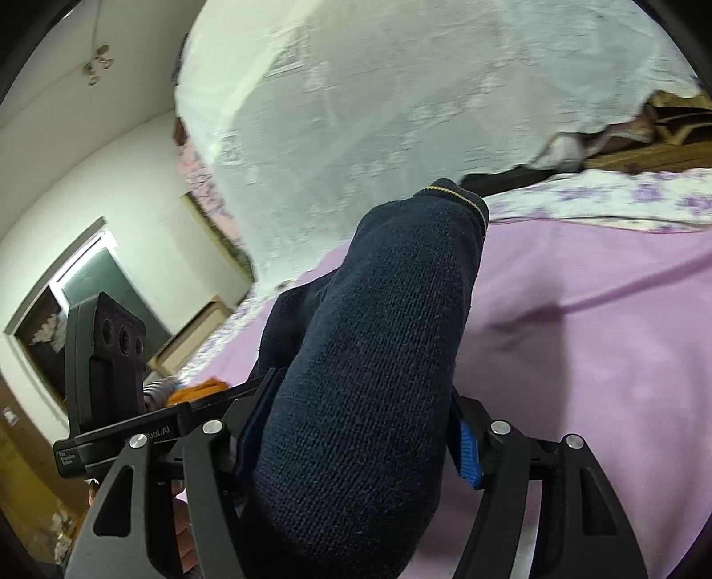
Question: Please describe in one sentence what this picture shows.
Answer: A black gripper holds a dark navy piece of fabric above a bed-like surface covered in lilac cloth, in a tilted view of a room with pale walls.

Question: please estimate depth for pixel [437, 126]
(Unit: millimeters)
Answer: 460

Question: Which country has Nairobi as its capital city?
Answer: Kenya.

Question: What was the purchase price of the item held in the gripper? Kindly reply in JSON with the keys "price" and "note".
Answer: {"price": null, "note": "The purchase price cannot be determined from the photo."}

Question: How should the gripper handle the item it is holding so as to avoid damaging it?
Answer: Grip gently and avoid snagging or stretching.

